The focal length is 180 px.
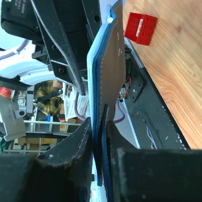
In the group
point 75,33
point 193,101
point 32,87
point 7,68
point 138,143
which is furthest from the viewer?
point 32,87

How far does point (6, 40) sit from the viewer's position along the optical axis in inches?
28.07

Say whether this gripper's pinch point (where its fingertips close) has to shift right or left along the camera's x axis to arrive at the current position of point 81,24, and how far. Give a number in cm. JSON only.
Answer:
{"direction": "left", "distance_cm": 2.1}

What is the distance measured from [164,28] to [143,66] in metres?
0.105

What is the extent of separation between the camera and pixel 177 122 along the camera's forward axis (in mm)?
304

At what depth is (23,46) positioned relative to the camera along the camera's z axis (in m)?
0.414

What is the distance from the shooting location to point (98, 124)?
111mm

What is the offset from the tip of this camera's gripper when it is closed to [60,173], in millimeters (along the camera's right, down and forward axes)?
(-11, 4, -98)

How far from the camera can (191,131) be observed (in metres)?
0.273

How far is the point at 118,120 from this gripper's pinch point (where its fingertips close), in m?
0.404

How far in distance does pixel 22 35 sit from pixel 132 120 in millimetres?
306

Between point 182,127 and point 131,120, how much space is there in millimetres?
186

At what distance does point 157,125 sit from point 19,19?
303mm

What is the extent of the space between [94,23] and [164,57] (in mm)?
210

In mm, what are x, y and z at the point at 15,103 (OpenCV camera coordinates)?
(-428, 11, 916)

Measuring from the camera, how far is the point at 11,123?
784 mm

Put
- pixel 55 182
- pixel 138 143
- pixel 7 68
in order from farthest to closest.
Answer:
pixel 7 68
pixel 138 143
pixel 55 182

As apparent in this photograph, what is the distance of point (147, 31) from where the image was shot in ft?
1.335

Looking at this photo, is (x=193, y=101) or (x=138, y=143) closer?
(x=193, y=101)

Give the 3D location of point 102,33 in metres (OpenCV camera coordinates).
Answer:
(0.001, -0.042, 0.112)

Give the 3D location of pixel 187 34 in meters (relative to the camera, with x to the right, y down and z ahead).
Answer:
(0.148, -0.115, 0.302)

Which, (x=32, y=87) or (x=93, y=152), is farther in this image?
(x=32, y=87)

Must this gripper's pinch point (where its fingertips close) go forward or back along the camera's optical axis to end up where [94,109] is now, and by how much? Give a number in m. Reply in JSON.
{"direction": "back", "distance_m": 0.042}

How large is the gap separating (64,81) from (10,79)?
1.183 ft

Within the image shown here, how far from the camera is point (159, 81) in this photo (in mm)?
369

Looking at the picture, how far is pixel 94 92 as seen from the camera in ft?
0.342

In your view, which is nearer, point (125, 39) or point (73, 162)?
point (73, 162)
